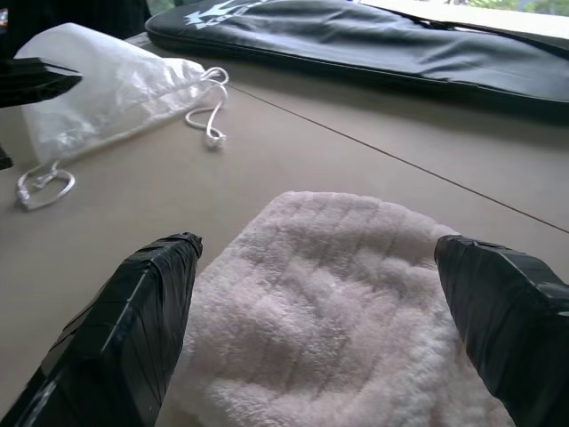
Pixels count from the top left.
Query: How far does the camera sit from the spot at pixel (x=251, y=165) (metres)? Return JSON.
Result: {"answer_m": 0.289}
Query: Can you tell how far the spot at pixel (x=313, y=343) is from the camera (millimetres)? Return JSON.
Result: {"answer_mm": 132}
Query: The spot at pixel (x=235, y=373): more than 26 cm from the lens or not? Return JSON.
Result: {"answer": false}
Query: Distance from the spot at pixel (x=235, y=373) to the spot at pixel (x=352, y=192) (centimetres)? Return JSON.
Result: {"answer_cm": 15.5}
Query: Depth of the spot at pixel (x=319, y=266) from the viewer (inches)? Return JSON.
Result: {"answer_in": 6.4}
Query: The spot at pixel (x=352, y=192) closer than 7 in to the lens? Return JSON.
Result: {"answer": false}
